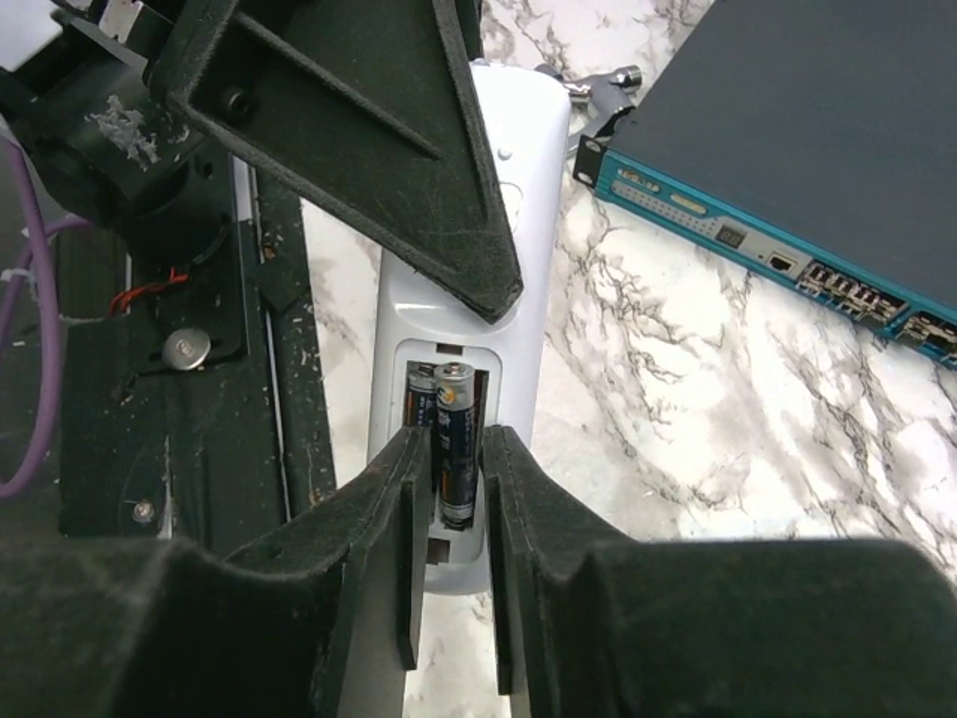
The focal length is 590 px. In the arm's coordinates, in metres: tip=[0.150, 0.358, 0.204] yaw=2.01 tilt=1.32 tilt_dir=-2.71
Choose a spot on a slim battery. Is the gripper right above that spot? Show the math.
Slim battery: pixel (453, 377)
Spot straight below the gripper: (458, 439)
Gap right in the image ≈ 0.000 m
Gap up in the image ≈ 0.011 m
Image right, in the arm's axes = (cos(yaw), sin(yaw)) = (cos(2.01), sin(2.01)) = (-0.425, 0.905)
Image up, in the arm's axes = (-sin(yaw), cos(yaw)) = (-0.905, -0.425)
Move = gap right * image right + gap up * image up = 0.000 * (-0.425, 0.905) + 0.011 * (-0.905, -0.425) = (-0.010, -0.005) m
Goal = tip + move = (0.150, 0.358) + (-0.010, -0.005) = (0.140, 0.353) m
Length of the move = sqrt((-0.010)^2 + (-0.005)^2) = 0.011 m
Lined up (within 0.02 m)? 0.011 < 0.02, so yes
